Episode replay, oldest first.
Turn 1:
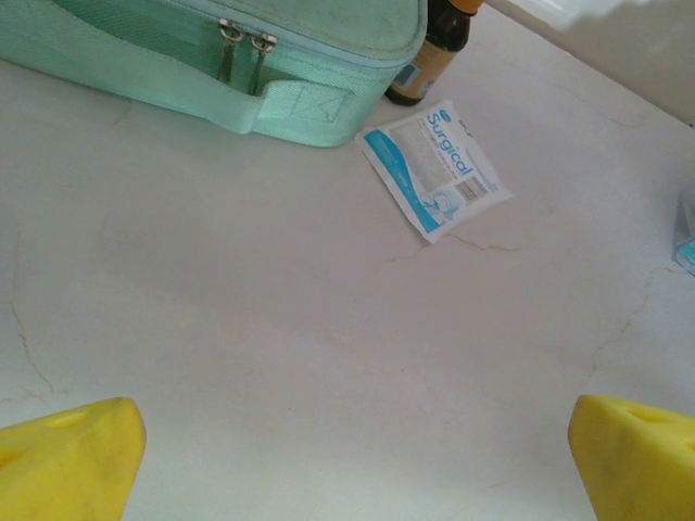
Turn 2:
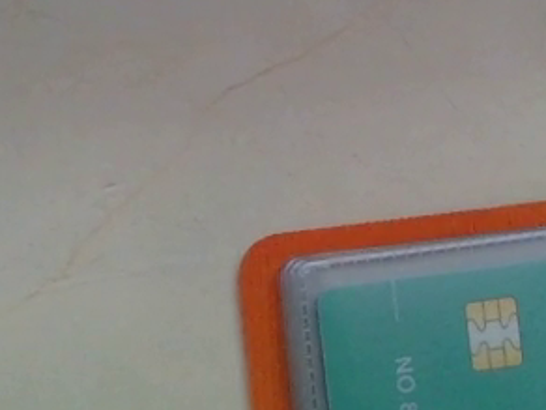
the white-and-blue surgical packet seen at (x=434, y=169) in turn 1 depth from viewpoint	325mm.
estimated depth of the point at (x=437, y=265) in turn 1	300mm.
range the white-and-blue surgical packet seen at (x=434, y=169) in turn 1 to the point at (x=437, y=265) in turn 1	77mm.
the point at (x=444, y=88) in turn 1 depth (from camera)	367mm.
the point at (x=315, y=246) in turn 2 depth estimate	126mm.
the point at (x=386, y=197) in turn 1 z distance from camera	303mm.
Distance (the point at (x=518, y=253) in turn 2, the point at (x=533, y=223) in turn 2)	12mm.
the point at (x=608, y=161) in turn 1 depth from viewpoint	428mm.
